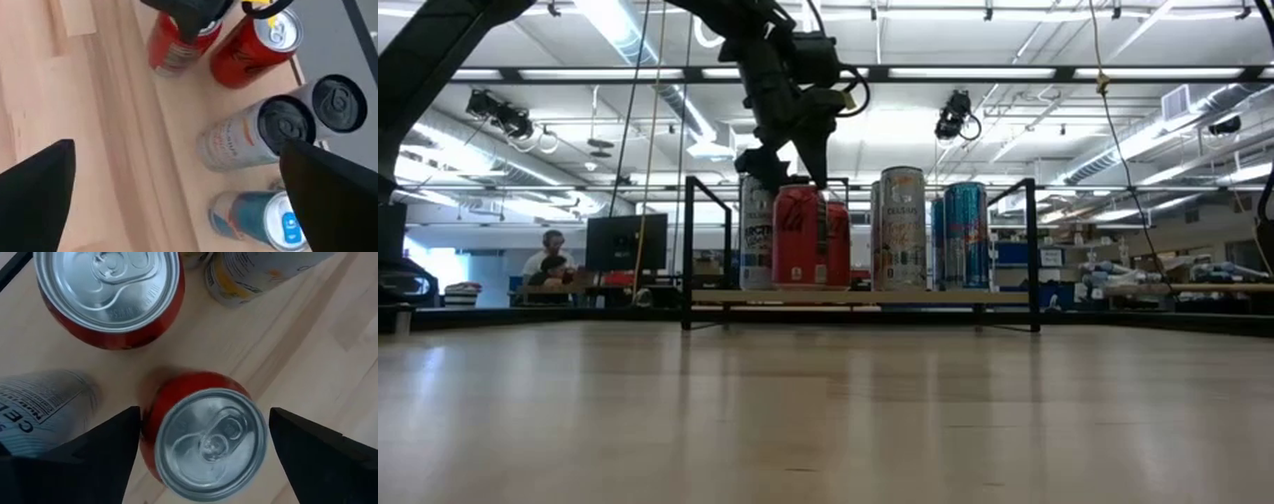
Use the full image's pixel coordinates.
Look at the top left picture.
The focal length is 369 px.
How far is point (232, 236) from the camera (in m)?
0.382
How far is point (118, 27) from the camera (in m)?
0.525
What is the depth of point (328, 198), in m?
0.083
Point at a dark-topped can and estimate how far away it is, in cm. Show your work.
Position in the image: (341, 102)
Opposite edges: (319, 80), (345, 132)
Span in the image = sqrt((345 - 319)^2 + (132 - 80)^2) = 58 px
True span: about 5.2 cm
Depth = focal length * true span / span in the image = 369 * 5.2 / 58 = 33.1 cm
